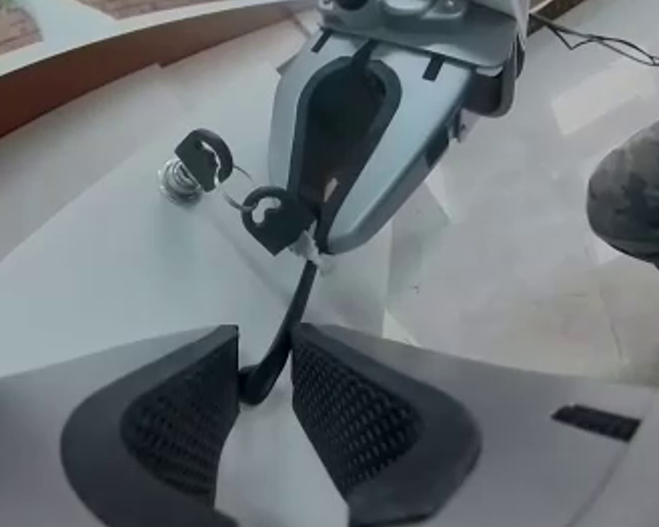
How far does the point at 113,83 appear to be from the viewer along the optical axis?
0.185 metres

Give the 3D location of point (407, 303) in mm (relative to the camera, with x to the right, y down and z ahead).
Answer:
(205, 108, 833)

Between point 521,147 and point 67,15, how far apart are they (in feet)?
3.800

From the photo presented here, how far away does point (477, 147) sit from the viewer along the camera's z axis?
3.370 feet

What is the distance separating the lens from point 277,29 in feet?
1.565

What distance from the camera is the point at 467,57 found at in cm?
10.6

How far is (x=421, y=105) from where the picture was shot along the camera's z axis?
11.7cm

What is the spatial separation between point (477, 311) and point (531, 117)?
2.408ft

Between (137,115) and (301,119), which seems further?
(137,115)

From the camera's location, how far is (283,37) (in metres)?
0.488

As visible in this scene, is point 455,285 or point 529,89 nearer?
point 455,285

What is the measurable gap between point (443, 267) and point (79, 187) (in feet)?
2.693

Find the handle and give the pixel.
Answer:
(297, 311)

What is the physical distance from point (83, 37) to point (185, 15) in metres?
0.121

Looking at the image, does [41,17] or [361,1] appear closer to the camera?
[361,1]

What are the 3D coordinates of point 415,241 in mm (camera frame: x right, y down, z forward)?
(269, -62, 963)

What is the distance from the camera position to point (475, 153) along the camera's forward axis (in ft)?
3.347

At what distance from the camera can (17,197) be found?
4.92 inches
